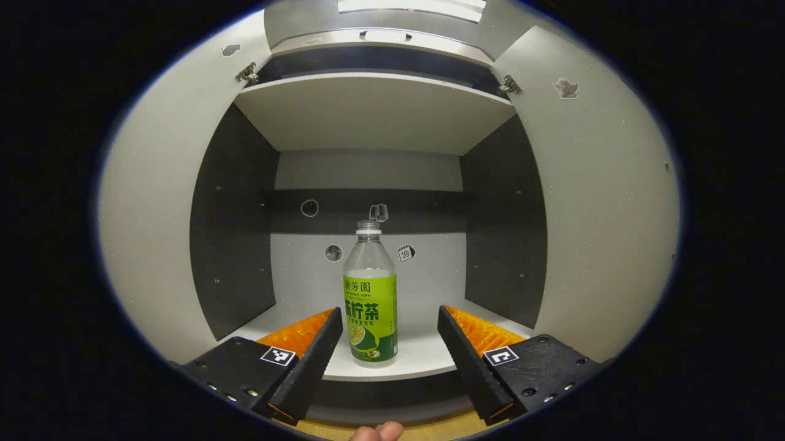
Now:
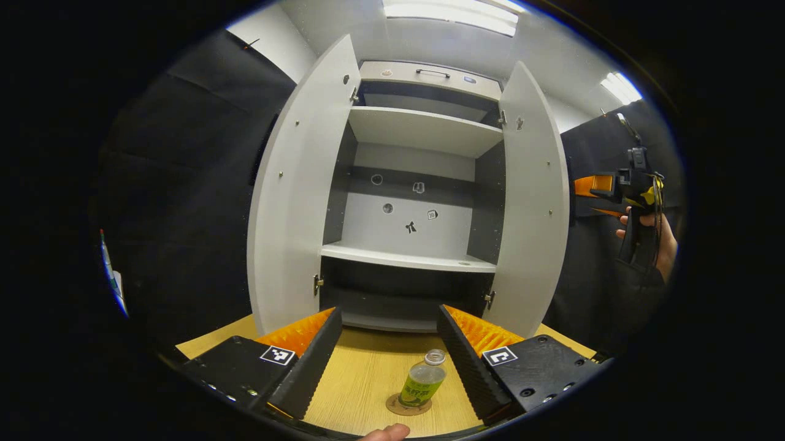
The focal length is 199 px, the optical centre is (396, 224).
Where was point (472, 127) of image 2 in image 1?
[456, 95]
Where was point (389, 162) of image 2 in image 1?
[326, 177]
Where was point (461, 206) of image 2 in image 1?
[448, 232]
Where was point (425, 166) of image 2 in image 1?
[384, 177]
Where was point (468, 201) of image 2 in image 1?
[458, 224]
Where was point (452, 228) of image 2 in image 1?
[440, 271]
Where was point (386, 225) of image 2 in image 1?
[335, 281]
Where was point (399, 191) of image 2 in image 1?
[348, 223]
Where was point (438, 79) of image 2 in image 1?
[395, 39]
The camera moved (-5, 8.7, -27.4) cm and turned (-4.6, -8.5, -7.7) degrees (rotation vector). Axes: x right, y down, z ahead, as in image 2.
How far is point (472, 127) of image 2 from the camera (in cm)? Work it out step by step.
Same point in image 1: (456, 95)
Lens distortion: too large to triangulate
Depth ≈ 47.0 cm
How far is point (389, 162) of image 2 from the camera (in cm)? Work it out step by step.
Same point in image 1: (326, 177)
Lens distortion: too large to triangulate
Depth ≈ 69.0 cm
